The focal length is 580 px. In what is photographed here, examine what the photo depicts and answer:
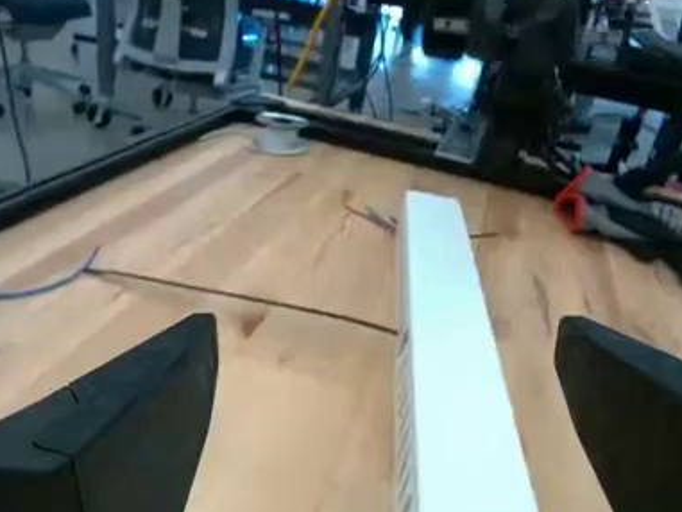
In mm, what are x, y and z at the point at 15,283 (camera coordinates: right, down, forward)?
(-236, 20, 419)

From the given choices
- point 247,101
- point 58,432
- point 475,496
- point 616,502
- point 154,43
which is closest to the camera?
point 58,432

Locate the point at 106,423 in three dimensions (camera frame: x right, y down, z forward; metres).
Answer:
(-0.026, 0.019, 0.066)

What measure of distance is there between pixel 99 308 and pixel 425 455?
10.36 inches

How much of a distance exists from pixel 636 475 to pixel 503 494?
6.73 inches

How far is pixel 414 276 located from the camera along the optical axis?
0.39 metres

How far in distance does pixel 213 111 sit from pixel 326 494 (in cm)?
59.3

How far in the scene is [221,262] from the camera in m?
0.48

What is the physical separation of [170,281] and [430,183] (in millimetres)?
378

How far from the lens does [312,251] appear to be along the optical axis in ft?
1.72

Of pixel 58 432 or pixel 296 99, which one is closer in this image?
pixel 58 432

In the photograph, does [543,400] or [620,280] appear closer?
[543,400]

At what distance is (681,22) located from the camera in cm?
178.0

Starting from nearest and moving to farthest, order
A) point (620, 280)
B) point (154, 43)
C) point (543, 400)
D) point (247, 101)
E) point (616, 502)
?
point (616, 502) < point (543, 400) < point (620, 280) < point (247, 101) < point (154, 43)

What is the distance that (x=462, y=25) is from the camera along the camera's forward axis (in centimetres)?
56.2

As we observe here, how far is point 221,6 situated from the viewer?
225.3 cm

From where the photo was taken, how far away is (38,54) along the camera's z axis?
10.975ft

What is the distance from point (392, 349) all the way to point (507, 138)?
1.371 feet

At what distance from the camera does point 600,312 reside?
19.68 inches

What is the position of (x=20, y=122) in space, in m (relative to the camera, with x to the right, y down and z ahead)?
(-1.515, -0.632, 2.716)

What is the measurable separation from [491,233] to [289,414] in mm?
344

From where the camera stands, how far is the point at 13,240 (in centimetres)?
46.6
